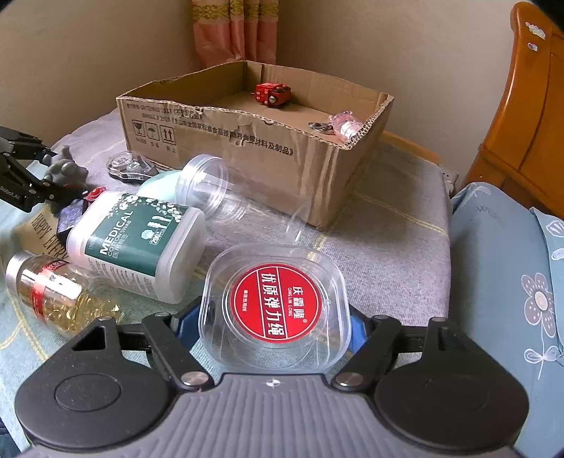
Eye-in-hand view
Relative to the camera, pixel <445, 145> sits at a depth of 0.70m.
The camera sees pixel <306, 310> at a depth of 0.11m.
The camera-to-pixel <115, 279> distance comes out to 0.14m.
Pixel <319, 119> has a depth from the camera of 0.34m.
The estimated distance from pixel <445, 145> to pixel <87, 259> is 0.96m.
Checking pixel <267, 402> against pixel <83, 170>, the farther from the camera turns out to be pixel <83, 170>.
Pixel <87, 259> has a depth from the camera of 0.13m.
